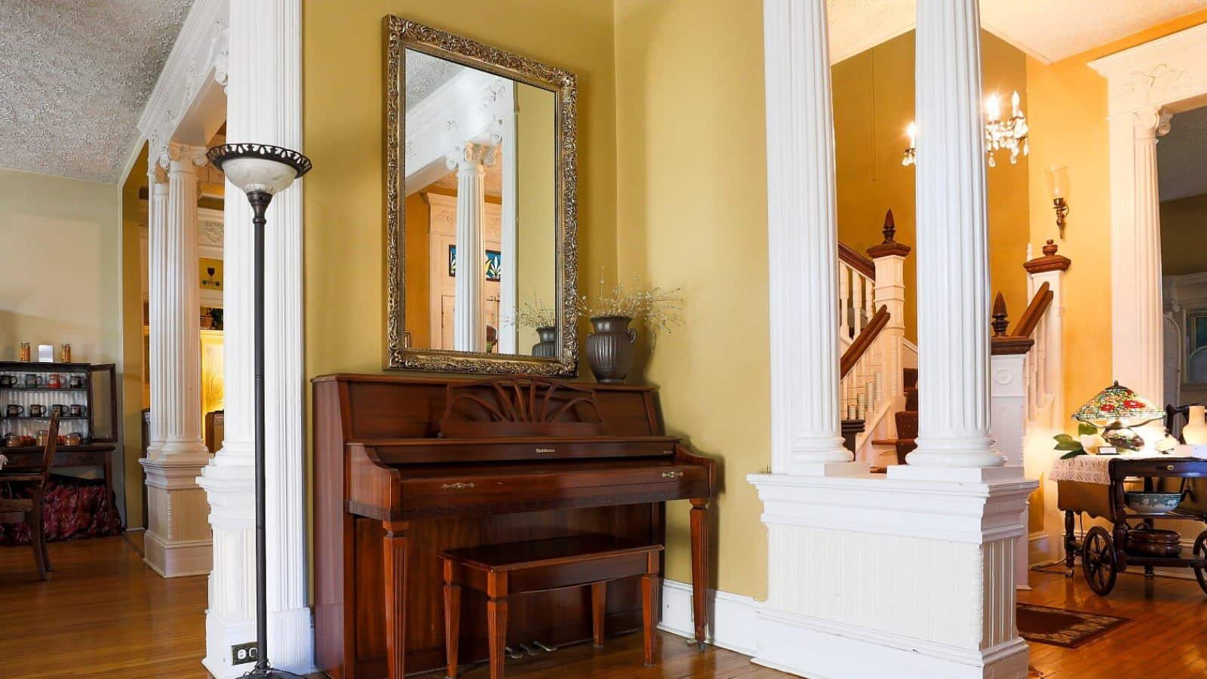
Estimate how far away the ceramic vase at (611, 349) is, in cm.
427.3
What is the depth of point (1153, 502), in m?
5.035
